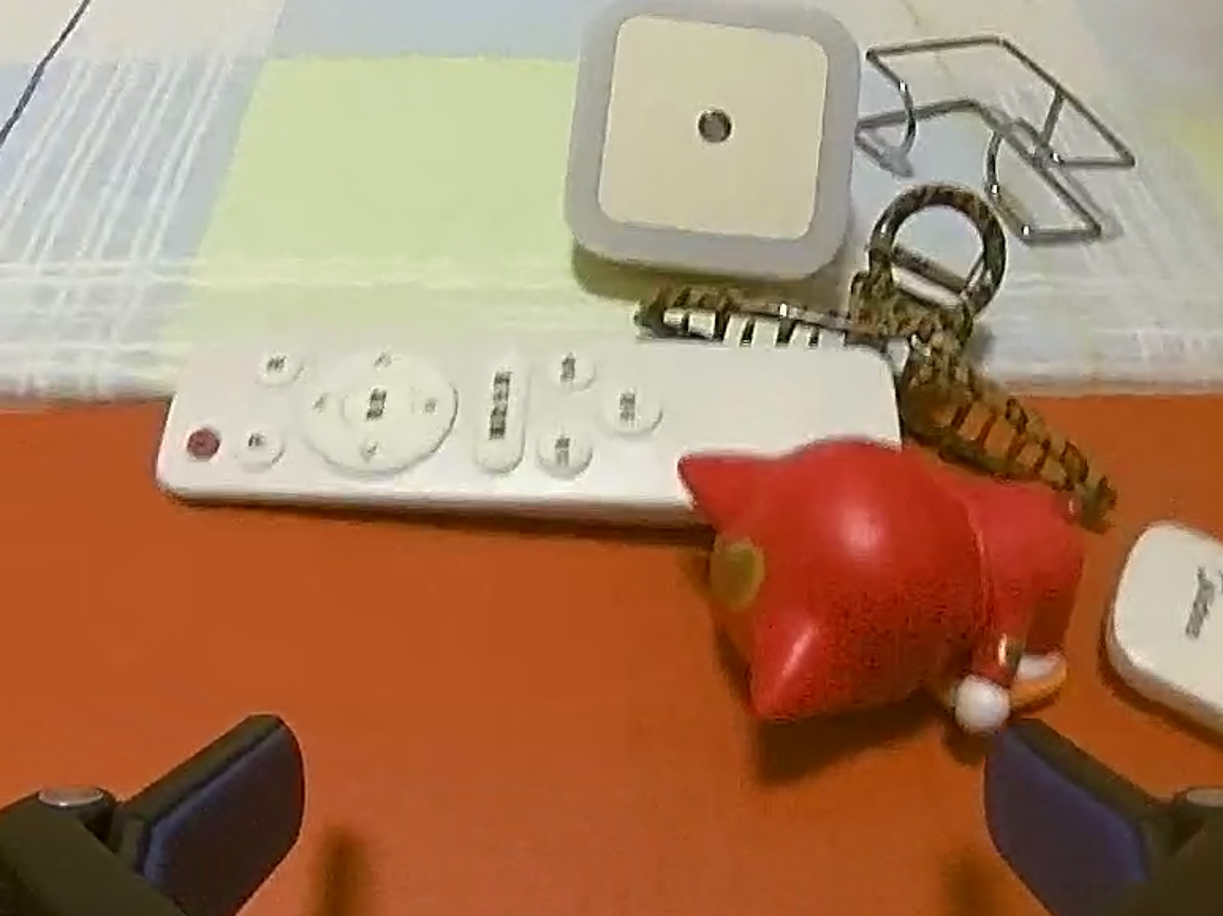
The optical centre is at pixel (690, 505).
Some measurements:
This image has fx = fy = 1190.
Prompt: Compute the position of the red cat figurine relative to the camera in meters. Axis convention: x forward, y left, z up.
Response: (0.182, -0.035, -0.019)

